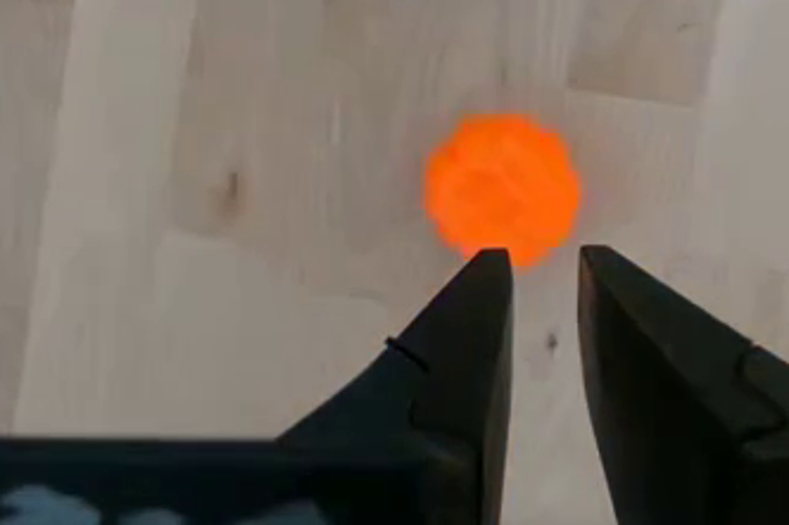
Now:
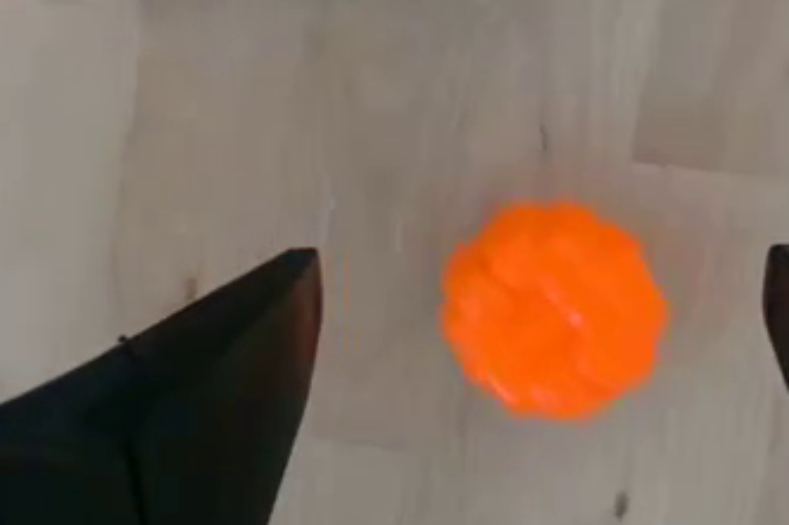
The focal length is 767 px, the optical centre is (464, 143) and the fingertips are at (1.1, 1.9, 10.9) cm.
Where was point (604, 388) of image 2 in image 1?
[538, 244]
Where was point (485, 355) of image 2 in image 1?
[454, 219]
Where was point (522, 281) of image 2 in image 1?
[480, 167]
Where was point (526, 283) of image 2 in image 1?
[483, 168]
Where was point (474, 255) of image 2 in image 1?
[446, 150]
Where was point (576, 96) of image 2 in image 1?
[526, 40]
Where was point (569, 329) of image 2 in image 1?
[513, 201]
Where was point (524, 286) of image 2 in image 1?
[482, 170]
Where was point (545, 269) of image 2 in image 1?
[497, 159]
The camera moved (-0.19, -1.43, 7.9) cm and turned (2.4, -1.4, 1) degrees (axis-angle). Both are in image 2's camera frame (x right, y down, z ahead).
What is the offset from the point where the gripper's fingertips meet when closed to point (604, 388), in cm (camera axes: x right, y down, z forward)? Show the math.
Same point in image 1: (538, 244)
Lens distortion: small
With the camera's turn undone = (538, 244) rotated by (-2.4, 1.4, -1) degrees = (560, 276)
Parallax in y = 276 - 388 = -112 px
Pixels from centre = 276 - 143 = 133 px
Depth = (focal length · move down - pixels from centre · move ahead) / parallax = (767 · (-1.43) - 133 · 7.9) / (-112) = (-1096.81 - 1050.7) / (-112) = -2147.51 / (-112) = 19.2 cm
Right of the camera = (x - centre x) · depth / focal length = (604 - 464) · 19.2 / 767 = 3.5 cm
Down from the camera = (y - centre y) · depth / focal length = (388 - 143) · 19.2 / 767 = 6.1 cm
Offset = (right, down, depth) - fingertips = (3.5, 6.1, 19.2) - (1.1, 1.9, 10.9) = (2.4, 4.2, 8.3) cm
Would the fingertips close on that exact spot? no
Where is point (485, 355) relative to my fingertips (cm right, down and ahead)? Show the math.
Same point in image 1: (454, 219)
Lens distortion: small
With the camera's turn undone = (454, 219) rotated by (-2.4, 1.4, -1) degrees = (474, 252)
Parallax in y = 252 - 355 = -103 px
Pixels from centre = 252 - 143 = 109 px
Depth = (focal length · move down - pixels from centre · move ahead) / parallax = (767 · (-1.43) - 109 · 7.9) / (-103) = (-1096.81 - 861.1) / (-103) = -1957.91 / (-103) = 19.0 cm
Right of the camera = (x - centre x) · depth / focal length = (485 - 464) · 19.0 / 767 = 0.5 cm
Down from the camera = (y - centre y) · depth / focal length = (355 - 143) · 19.0 / 767 = 5.3 cm
Offset = (right, down, depth) - fingertips = (0.5, 5.3, 19.0) - (1.1, 1.9, 10.9) = (-0.6, 3.4, 8.1) cm
Would the fingertips close on that exact spot? no
